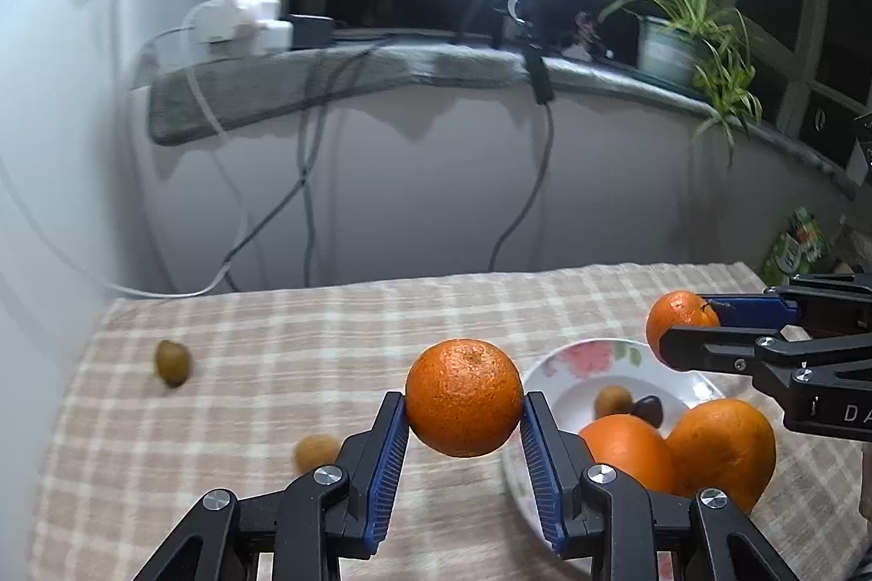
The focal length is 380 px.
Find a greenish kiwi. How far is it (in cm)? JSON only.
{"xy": [173, 362], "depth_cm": 21.6}
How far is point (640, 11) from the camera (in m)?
0.443
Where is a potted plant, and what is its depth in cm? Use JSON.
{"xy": [702, 30], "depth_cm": 36.0}
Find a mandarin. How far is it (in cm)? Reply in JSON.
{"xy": [465, 396], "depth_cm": 10.3}
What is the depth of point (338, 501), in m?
0.072
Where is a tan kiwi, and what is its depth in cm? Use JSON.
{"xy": [315, 452], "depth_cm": 18.9}
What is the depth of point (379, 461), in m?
0.085
